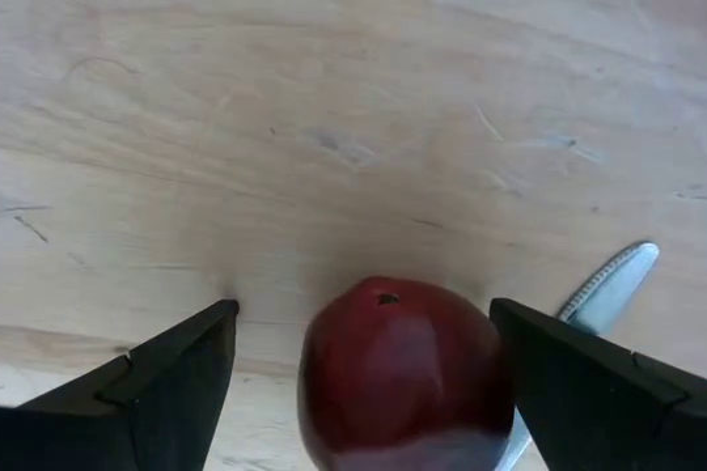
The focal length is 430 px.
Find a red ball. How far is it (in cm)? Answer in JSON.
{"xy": [409, 394], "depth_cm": 8.3}
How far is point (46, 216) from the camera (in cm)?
9.1
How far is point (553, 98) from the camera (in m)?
0.09
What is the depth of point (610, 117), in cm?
8.9
